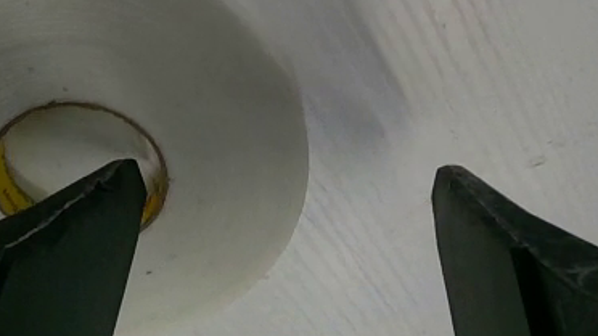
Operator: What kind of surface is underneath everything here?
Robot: A pale, whitish surface with a wood-like grain.
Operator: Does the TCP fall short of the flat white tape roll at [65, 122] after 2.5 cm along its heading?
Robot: Nope.
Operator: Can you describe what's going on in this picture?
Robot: Two dark gripper fingers reach in from the bottom of the view over a pale, grained surface. A large whitish roll that looks like tape lies flat on the left, partly cut off by the edge, with a brown-rimmed core showing some yellow inside. The left finger is over part of the roll, while the right one is over bare surface.
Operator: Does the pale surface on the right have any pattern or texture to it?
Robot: Yes, it has faint diagonal lines like wood grain, along with a few small dark marks.
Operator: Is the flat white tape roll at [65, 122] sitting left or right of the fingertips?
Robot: left
